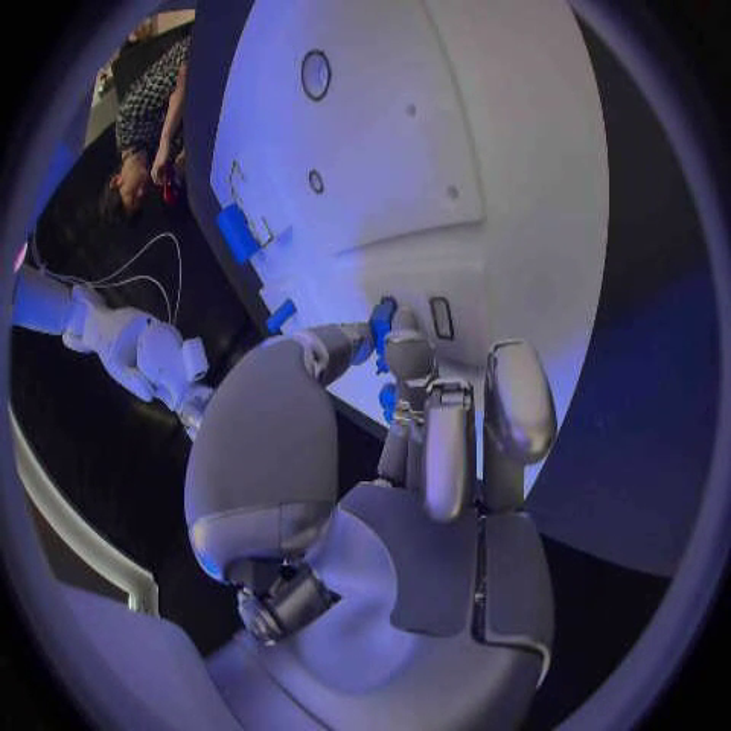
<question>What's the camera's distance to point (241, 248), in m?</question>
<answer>about 0.214 metres</answer>
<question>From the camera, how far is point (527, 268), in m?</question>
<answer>about 0.069 metres</answer>
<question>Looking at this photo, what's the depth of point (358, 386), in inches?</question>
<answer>about 11.8 inches</answer>
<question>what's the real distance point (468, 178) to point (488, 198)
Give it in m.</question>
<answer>about 0.011 metres</answer>
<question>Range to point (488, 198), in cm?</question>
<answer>about 6.4 centimetres</answer>
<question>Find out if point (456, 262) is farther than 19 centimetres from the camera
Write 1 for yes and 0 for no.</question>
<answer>0</answer>
